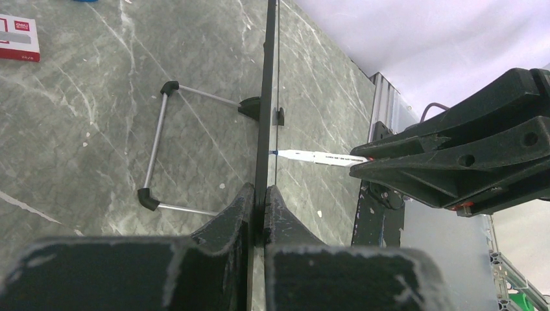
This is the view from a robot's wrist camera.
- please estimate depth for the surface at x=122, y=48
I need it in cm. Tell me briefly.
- Roughly 32.1 centimetres.
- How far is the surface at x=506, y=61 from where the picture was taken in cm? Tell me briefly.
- Estimated at 63.1 centimetres.
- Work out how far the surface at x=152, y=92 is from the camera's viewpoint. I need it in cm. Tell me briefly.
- 32.4 centimetres, roughly.
